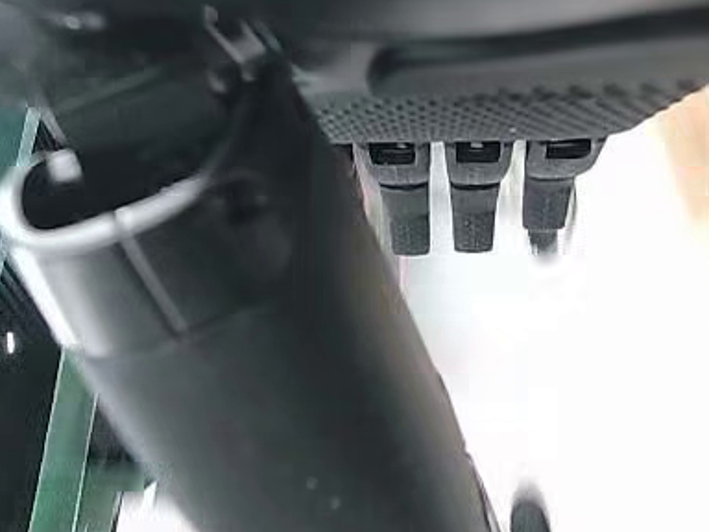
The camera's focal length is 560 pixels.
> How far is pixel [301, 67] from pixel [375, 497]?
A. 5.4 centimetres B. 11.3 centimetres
A.
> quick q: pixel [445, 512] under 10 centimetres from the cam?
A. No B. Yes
B.
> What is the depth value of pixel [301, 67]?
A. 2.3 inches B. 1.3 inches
A.
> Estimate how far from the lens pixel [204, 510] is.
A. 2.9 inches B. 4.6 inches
A.
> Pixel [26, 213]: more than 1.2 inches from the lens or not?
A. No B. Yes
B.
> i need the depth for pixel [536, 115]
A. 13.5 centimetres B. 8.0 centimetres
B.
